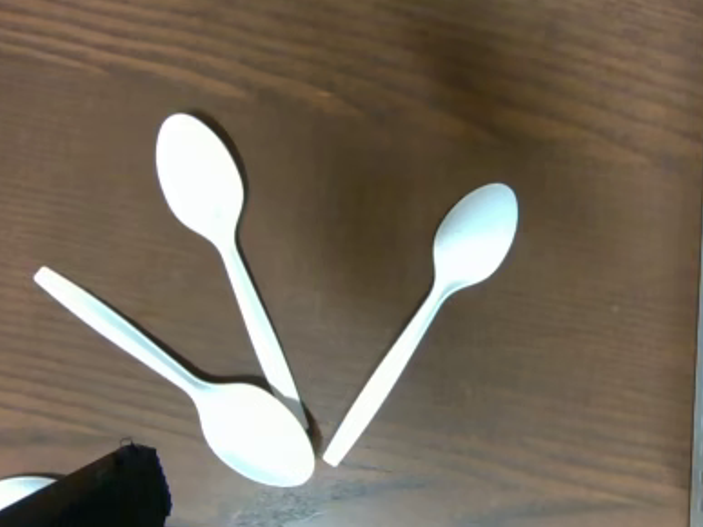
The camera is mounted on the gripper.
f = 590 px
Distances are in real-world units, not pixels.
1. How far apart, point to point, are point [355, 322] and point [218, 382]? A rough figure will do.
3 inches
2. From where this photo was taken, how far away is point [318, 269]?
a) 21 inches
b) 12 inches
b
3. What's the depth of point [480, 346] in this frame?
a) 12 inches
b) 42 inches
c) 22 inches
d) 80 inches
a
4. please estimate depth for point [582, 126]
a) 56 inches
b) 119 inches
c) 26 inches
d) 12 inches
d
5. how far between point [289, 511] and point [582, 126]
a) 6 inches
b) 10 inches
c) 3 inches
b
6. Work out how far point [289, 511] is from the camera's viewpoint.
a) 11 inches
b) 20 inches
c) 7 inches
d) 35 inches
a
7. Estimate, in the real 3D scene, the distance from point [318, 269] to point [516, 39].
a) 12 inches
b) 7 inches
b
8. How far off is point [355, 322] from whoever took this picture?
a) 48 inches
b) 12 inches
c) 24 inches
d) 6 inches
b
